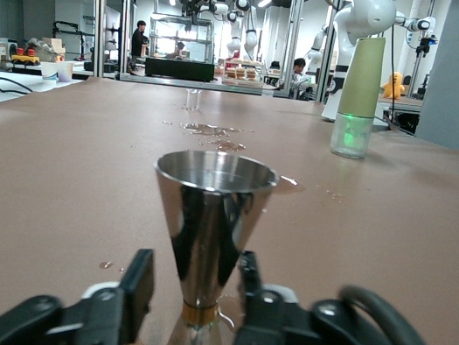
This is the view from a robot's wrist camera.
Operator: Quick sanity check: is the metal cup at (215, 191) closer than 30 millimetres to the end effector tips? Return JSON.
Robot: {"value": false}
